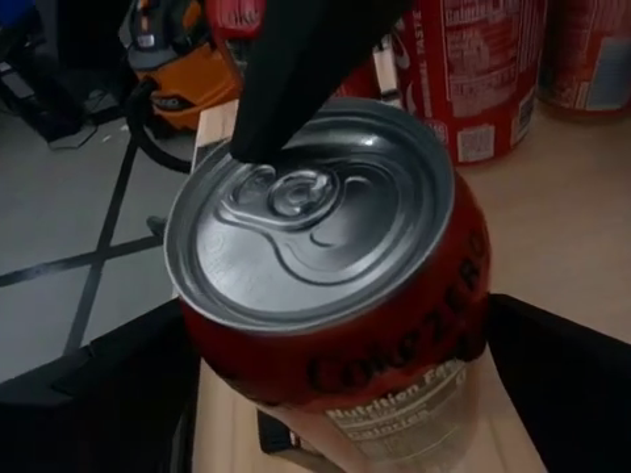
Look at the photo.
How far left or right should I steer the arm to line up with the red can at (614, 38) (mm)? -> 119mm to the right
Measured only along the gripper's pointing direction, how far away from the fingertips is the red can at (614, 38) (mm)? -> approx. 103mm
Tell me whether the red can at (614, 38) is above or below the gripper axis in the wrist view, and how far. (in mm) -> 75mm up
